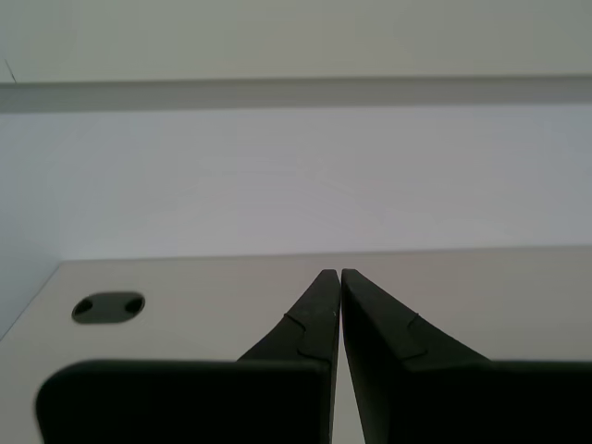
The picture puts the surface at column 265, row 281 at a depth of 55.5 centimetres.
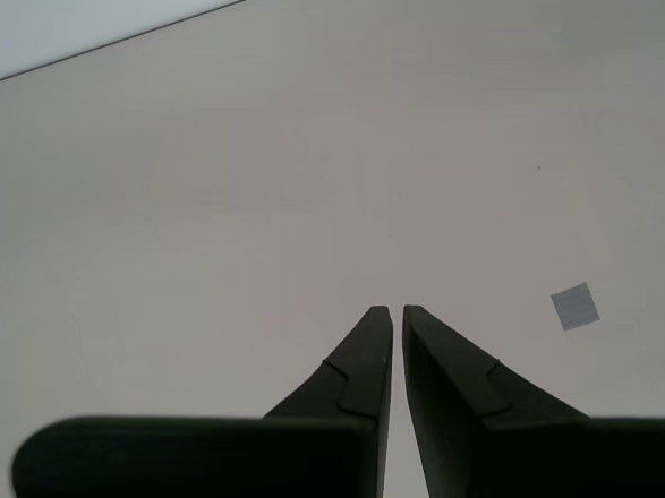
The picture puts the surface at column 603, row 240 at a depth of 27.7 centimetres.
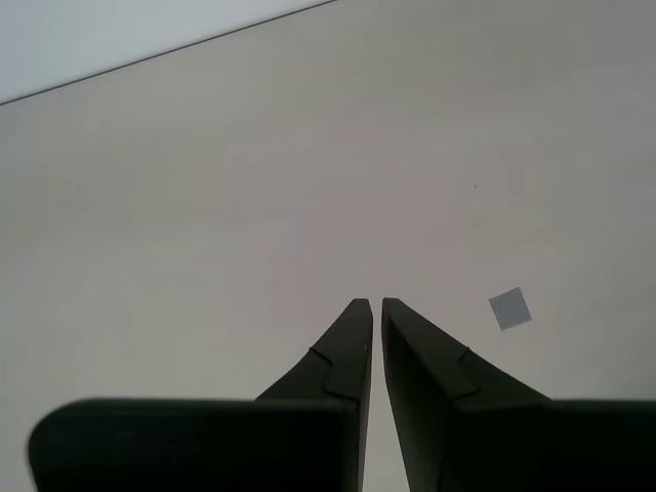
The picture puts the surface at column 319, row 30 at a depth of 34.4 centimetres.
